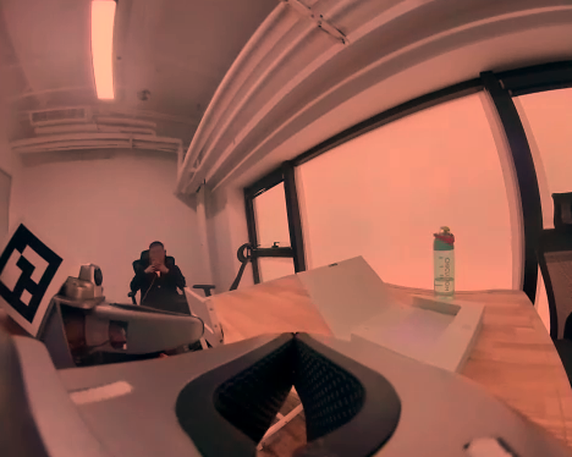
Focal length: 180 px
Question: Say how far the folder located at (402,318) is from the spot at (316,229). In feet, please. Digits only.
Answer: 4.0

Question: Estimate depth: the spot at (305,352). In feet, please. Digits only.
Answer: 0.3

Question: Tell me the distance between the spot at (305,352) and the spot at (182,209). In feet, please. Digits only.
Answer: 10.6

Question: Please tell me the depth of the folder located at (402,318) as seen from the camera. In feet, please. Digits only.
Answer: 1.5

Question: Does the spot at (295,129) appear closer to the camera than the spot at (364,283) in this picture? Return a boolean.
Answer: false

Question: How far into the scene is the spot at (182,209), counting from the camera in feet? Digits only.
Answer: 9.2

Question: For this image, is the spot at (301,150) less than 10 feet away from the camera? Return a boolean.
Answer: true

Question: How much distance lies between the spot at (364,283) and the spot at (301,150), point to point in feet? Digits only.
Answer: 4.4

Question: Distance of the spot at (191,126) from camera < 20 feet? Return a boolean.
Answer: true

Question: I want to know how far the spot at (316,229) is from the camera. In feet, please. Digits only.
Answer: 5.4

